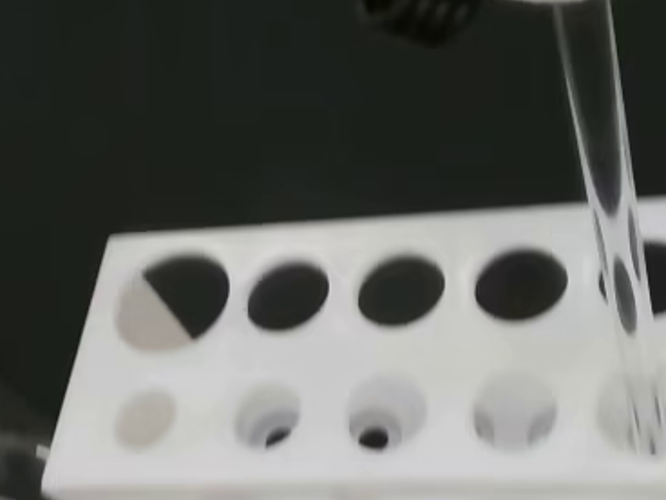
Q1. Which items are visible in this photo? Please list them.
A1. A white rack with holes, a clear tube-like object, and a dark ridged object at the top.

Q2. Figure out whether the spot at pixel [259, 365] or the spot at pixel [190, 86] is nearer the camera.
A2. The spot at pixel [259, 365], by the look of it.

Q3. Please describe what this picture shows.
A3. The picture shows a white rack with two rows of round openings against a dark background, with a clear, tube-like object at the right.

Q4. Taking depth into account, what's the distance between the spot at pixel [243, 453] and the white test tube rack at [523, 355] (cm)?
A4. About 6.6 cm apart.

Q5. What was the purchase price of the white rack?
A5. The price of the white rack cannot be determined from the photo.

